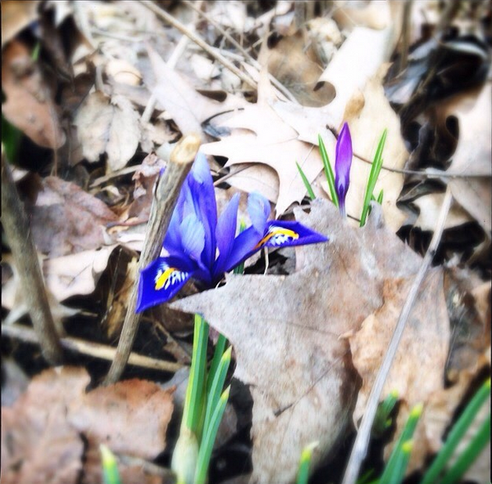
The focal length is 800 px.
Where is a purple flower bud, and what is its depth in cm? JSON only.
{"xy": [343, 166], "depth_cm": 33.8}
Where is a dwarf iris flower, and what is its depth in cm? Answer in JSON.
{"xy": [211, 238], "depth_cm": 30.9}
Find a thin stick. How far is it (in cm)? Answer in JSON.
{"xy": [156, 240], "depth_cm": 28.9}
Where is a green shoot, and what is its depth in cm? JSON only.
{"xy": [196, 378], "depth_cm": 30.5}
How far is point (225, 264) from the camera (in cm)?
31.4
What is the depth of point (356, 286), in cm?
33.0
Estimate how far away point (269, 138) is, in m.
0.422
